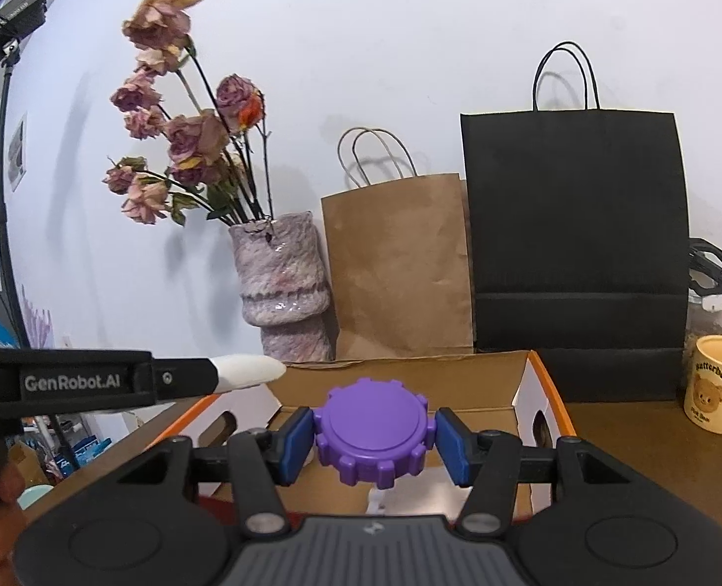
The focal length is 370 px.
Prompt: what is distance of the point at x=124, y=404 to the camera
Tell me briefly.
Response: I'd estimate 9.4 cm.

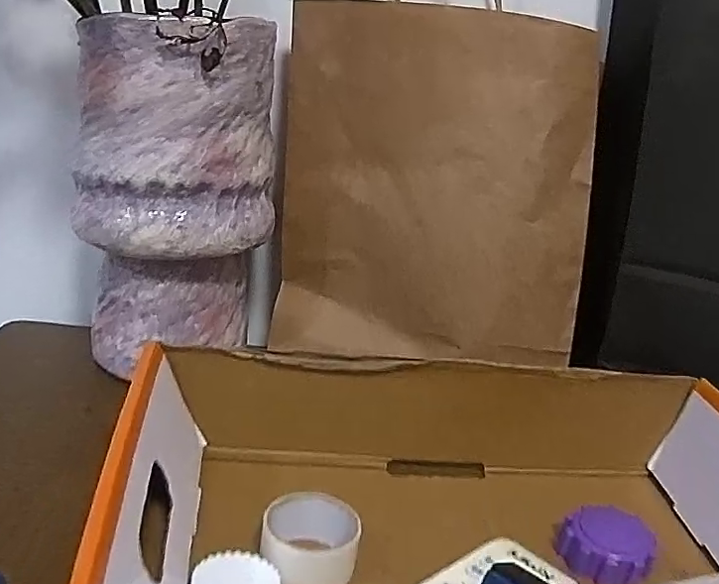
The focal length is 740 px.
Prompt: what is distance of the point at x=693, y=488 to the camera
Tell me briefly.
Response: I'd estimate 39.5 cm.

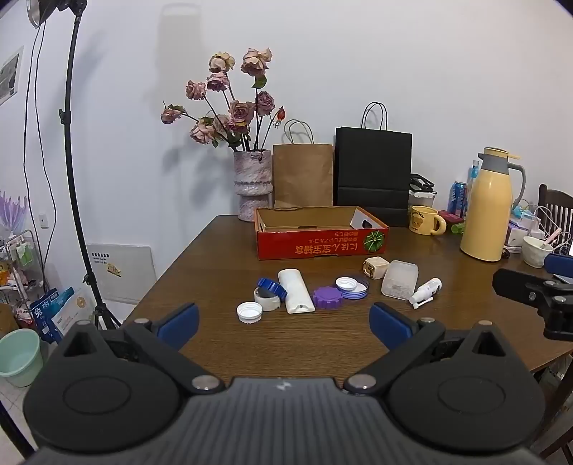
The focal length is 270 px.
Prompt: what is distance of the point at x=269, y=54 to the camera
Tell me briefly.
Response: I'd estimate 56.5 cm.

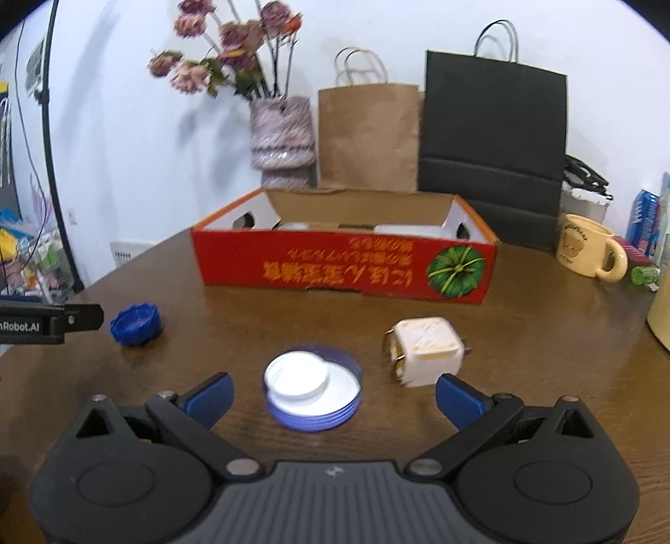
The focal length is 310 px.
Prompt: what is distance of the point at x=428, y=410 to the camera
Tell me briefly.
Response: I'd estimate 19.7 cm.

